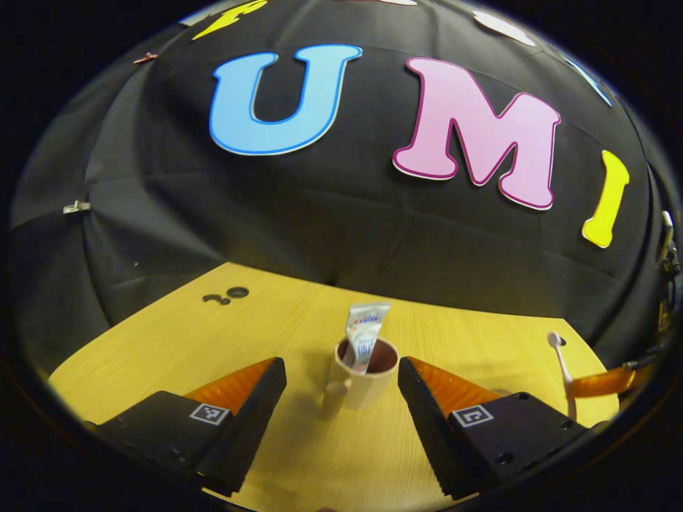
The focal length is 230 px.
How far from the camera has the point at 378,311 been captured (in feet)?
0.82

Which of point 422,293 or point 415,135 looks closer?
point 415,135

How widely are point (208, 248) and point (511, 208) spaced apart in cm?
74.4

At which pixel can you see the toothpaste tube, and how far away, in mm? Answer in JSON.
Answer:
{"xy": [364, 334], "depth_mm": 242}

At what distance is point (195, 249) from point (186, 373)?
0.44 metres

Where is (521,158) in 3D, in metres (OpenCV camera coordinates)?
(0.335, -0.211, 0.288)

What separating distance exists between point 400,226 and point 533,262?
33.3 cm

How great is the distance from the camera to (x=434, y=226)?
0.41 meters

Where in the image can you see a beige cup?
(363,373)

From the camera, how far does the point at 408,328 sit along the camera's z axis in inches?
16.40

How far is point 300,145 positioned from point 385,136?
157mm

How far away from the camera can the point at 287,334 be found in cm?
36.0

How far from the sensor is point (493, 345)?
365 millimetres

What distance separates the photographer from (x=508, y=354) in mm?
332

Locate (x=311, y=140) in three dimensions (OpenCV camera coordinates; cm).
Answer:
(-5.7, -24.4, 37.0)

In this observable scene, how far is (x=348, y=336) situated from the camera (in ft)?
0.77

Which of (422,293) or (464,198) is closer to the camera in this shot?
(464,198)

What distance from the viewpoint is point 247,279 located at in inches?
20.33

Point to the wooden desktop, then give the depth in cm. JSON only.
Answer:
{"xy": [175, 349], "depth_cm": 25.9}

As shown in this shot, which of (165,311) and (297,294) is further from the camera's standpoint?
(297,294)
